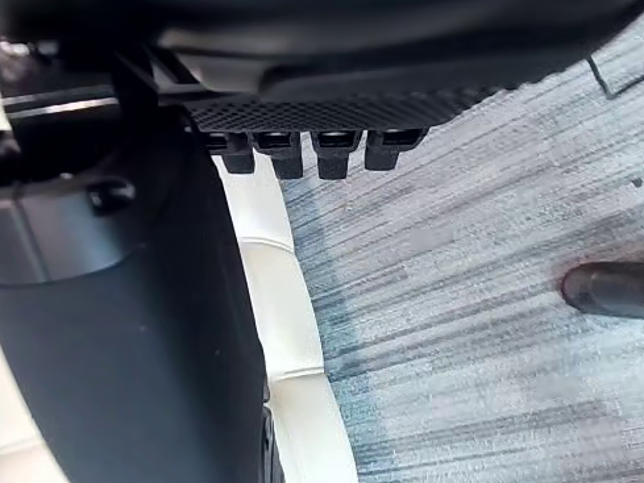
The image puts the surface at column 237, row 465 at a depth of 6.7 cm.
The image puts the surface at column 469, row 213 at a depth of 62.0 cm.
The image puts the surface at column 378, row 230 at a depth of 68.0 cm.
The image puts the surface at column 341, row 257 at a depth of 70.4 cm.
